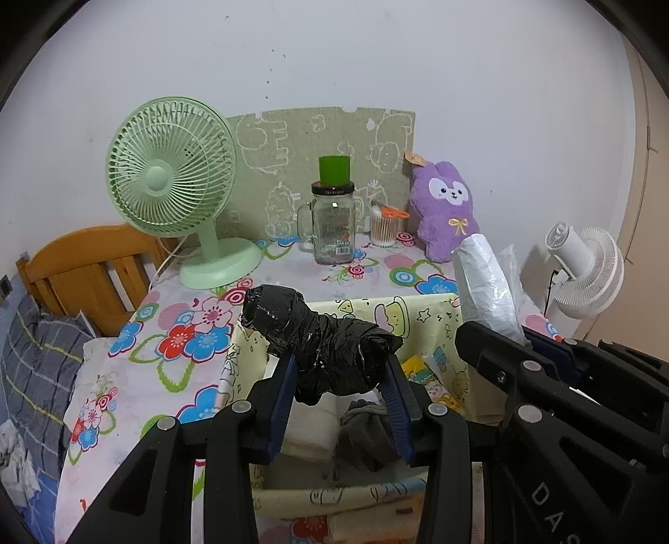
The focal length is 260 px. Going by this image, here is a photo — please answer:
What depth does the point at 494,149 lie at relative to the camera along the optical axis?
0.472 meters

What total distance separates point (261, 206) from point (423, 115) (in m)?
0.408

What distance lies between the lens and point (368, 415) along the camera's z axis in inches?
7.34

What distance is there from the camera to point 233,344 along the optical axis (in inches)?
7.00

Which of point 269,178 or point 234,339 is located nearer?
point 234,339

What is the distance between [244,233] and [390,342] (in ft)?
1.724

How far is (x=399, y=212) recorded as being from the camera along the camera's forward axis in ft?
1.513

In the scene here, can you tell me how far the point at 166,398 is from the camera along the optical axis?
0.234m

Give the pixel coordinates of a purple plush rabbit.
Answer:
(447,209)

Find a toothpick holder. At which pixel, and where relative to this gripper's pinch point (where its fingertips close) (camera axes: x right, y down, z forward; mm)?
(383, 223), offset (91, -170, 358)

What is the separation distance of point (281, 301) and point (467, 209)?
18.42 inches

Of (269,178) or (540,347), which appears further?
(269,178)

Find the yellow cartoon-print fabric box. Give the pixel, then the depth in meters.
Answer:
(435, 317), 0.232 meters

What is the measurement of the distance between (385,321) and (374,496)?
5.99 inches

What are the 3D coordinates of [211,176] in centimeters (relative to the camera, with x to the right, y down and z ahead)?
(-16.9, -15.6, 29.0)

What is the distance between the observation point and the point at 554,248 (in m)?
0.490

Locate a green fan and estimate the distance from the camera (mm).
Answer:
(171, 188), 271 mm

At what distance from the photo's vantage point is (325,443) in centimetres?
16.6

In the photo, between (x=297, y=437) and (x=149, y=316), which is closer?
(x=297, y=437)

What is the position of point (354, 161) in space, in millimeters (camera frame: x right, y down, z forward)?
(36, -274, 490)

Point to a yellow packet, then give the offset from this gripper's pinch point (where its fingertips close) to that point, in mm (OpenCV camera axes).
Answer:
(415, 366), offset (68, 29, 78)

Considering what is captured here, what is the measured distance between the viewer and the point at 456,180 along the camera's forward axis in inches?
18.18

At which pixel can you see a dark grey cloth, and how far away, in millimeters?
(366, 435), 169 millimeters
